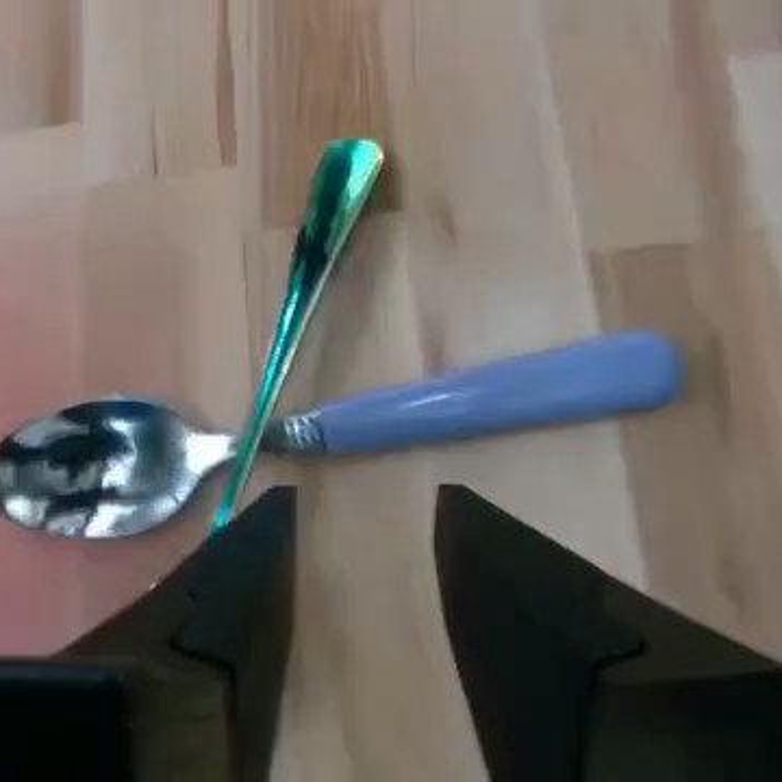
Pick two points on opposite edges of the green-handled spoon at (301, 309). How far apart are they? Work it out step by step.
Physical size ≈ 9.5 cm
Edges: (242, 488), (358, 140)
Size in the image = √((358 − 242)² + (488 − 140)²) = 367 px
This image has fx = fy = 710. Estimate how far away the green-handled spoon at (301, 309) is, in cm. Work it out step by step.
Depth = focal length × physical size ÷ size in the image = 710 × 9.5 ÷ 367 = 18.4 cm
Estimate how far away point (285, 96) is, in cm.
19.9
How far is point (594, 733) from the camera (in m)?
0.06
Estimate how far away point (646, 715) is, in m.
0.05
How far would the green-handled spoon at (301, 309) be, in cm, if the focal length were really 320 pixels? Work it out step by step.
Depth = focal length × physical size ÷ size in the image = 320 × 9.5 ÷ 367 = 8.3 cm
